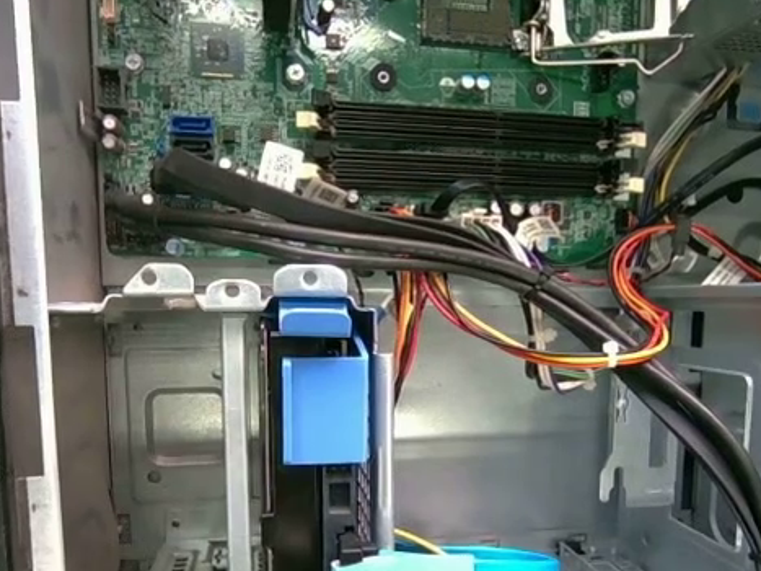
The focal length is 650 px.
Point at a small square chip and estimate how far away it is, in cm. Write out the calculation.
Location: (219, 46)
Edge pixels: (191, 50), (243, 50)
Apparent size = 243 − 191 = 52 px
True size ≈ 2.2 cm
Distance = focal length × true size ÷ apparent size = 650 × 2.2 ÷ 52 = 27.5 cm
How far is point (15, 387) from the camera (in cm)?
13.1
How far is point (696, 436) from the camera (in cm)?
22.8
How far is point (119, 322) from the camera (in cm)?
29.0
